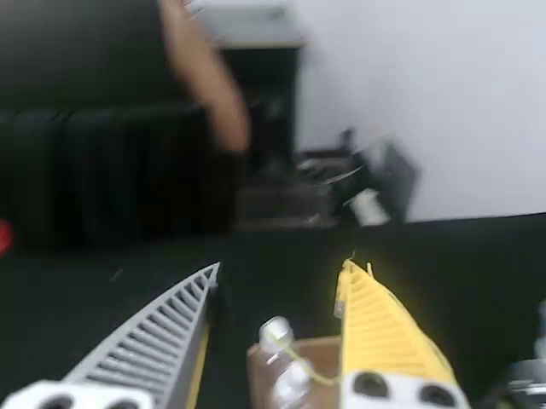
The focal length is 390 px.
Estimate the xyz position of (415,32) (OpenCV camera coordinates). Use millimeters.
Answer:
(515, -566, 1319)

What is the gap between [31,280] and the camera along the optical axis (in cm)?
53.7

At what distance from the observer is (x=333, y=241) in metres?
0.600

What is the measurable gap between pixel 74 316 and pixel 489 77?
1065 mm

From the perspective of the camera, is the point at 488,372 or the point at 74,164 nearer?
the point at 488,372

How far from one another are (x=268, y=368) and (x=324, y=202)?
151.5 centimetres

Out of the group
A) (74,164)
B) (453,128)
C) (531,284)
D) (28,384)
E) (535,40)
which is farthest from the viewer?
(453,128)

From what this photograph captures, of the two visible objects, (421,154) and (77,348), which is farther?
(421,154)

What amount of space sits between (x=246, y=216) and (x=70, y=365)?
1.424m

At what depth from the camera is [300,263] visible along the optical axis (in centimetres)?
56.3

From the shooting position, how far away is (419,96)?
1339 millimetres

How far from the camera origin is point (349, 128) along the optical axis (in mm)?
1987

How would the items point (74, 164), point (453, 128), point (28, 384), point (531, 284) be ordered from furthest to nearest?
point (453, 128), point (74, 164), point (531, 284), point (28, 384)

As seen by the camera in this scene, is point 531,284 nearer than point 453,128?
Yes

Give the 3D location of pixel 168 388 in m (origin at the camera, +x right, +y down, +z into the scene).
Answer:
(-0.019, 0.037, 0.077)

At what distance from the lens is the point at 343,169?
79.75 inches

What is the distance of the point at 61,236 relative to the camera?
0.723 m

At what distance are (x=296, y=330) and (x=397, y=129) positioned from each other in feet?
4.000

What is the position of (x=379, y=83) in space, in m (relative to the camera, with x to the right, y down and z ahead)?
(0.486, -0.487, 1.634)

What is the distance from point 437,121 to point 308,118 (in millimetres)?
939

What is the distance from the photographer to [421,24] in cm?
128.4

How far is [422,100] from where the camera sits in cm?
132.2

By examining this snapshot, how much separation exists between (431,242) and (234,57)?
4.465ft
